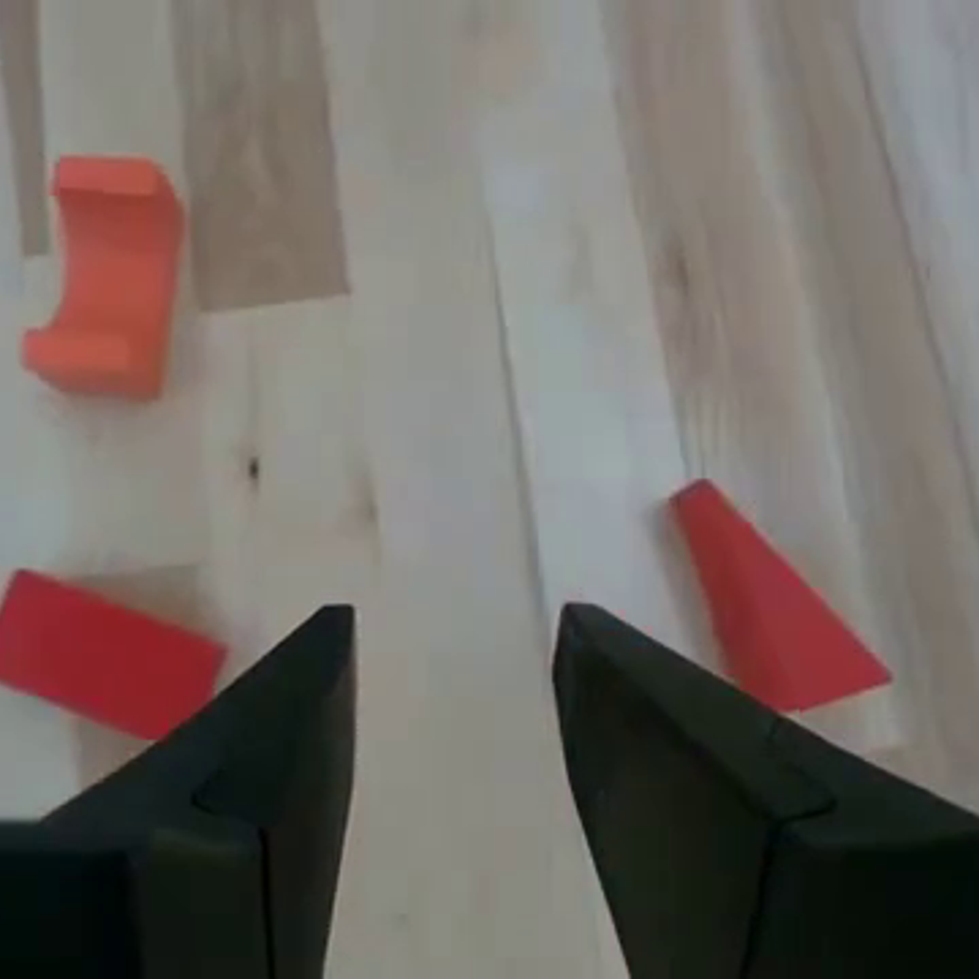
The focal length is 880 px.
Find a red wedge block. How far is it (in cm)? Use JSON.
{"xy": [803, 664], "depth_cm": 21.4}
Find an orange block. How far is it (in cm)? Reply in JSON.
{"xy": [96, 352], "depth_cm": 22.8}
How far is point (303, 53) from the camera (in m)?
0.272
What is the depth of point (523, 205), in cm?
26.0
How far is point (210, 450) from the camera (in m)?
0.251
